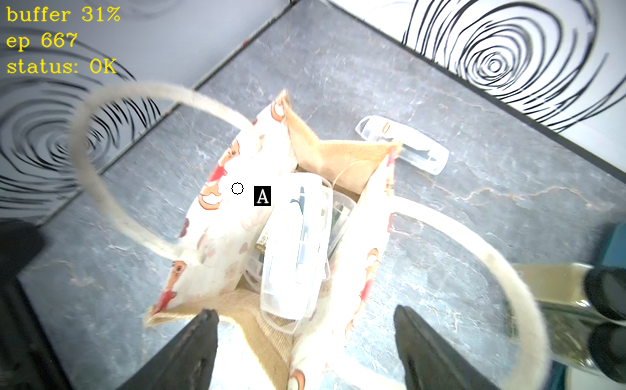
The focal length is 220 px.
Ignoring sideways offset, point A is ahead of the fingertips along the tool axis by 148 mm.
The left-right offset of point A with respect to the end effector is 75 mm left.
